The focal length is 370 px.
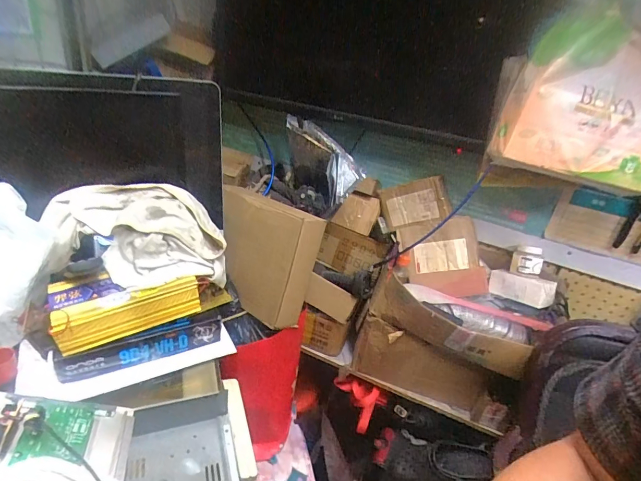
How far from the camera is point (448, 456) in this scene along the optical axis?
106.9cm

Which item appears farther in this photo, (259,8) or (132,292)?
(259,8)

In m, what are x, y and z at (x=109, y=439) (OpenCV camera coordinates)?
(-0.254, 0.240, 0.451)

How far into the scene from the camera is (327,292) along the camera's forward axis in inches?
42.28

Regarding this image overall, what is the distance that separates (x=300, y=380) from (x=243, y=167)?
803mm

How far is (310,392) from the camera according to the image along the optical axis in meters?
1.400

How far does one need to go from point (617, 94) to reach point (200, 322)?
2.902 feet

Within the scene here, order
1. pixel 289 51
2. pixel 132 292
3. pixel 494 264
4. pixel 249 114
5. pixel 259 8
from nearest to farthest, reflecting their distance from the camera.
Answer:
1. pixel 132 292
2. pixel 259 8
3. pixel 289 51
4. pixel 494 264
5. pixel 249 114

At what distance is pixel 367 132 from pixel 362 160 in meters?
0.116

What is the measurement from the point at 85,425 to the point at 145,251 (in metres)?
0.301

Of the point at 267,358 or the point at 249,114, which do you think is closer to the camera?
the point at 267,358

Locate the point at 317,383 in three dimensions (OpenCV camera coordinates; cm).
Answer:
(-1.0, 53.1, 139.7)

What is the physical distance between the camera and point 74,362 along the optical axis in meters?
0.602

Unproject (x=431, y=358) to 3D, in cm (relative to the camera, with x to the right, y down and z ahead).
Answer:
(29.4, 31.3, 99.2)

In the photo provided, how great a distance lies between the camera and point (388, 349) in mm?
1041

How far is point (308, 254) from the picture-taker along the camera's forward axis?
0.942 m

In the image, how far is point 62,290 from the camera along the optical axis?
0.617m

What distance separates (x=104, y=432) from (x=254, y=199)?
626 mm

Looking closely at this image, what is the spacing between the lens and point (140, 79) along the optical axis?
2.364 ft

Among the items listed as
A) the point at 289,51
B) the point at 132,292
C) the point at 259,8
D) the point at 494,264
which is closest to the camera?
the point at 132,292

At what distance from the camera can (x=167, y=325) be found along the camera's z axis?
2.170 ft

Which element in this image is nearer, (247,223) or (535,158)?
(535,158)

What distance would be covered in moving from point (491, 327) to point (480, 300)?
0.378ft
